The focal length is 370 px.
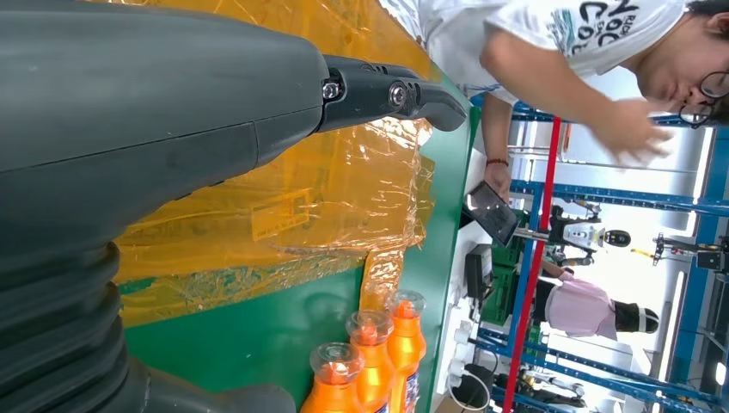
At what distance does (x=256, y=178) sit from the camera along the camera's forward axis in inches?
12.62
